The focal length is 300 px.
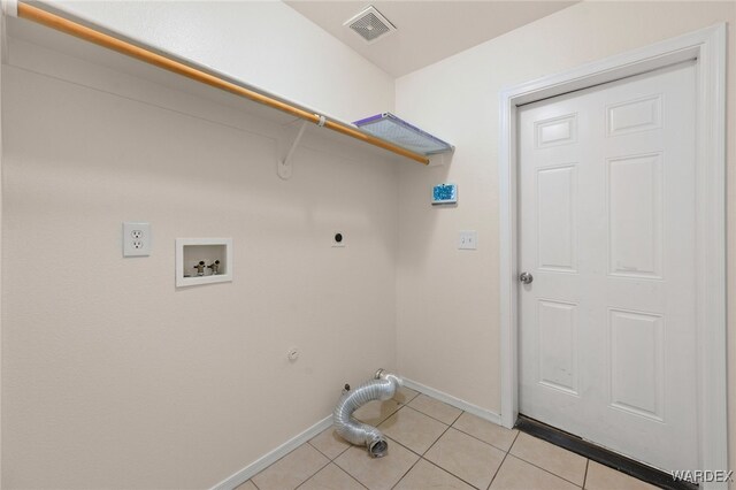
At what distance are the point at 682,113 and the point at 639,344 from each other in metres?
1.14

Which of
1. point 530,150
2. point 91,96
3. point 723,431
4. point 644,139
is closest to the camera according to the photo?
point 91,96

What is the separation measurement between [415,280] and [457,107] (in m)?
1.24

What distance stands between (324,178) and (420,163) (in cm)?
78

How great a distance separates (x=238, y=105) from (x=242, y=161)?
0.25 m

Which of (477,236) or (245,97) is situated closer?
(245,97)

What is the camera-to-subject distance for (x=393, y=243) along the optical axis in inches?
93.0

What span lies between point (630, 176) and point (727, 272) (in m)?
0.57

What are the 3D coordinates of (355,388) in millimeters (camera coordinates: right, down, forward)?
(-74, 876, 1848)

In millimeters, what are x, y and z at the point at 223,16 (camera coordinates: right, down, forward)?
(-635, -1004, 1327)

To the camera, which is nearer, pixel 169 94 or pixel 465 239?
pixel 169 94

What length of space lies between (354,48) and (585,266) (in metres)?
1.92

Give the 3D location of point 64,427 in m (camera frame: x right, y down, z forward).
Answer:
(-1.02, 0.61, 1.01)

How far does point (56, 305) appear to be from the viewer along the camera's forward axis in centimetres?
100

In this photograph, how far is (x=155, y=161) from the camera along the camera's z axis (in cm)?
119

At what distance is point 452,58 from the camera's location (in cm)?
204

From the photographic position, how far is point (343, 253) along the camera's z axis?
196 cm

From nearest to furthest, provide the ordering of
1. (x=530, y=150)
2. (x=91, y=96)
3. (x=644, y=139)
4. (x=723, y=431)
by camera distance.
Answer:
(x=91, y=96)
(x=723, y=431)
(x=644, y=139)
(x=530, y=150)

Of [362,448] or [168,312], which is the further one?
[362,448]

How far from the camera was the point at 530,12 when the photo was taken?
5.40 feet

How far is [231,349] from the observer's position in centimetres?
142

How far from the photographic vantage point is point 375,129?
164 cm

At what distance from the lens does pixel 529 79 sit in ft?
5.71
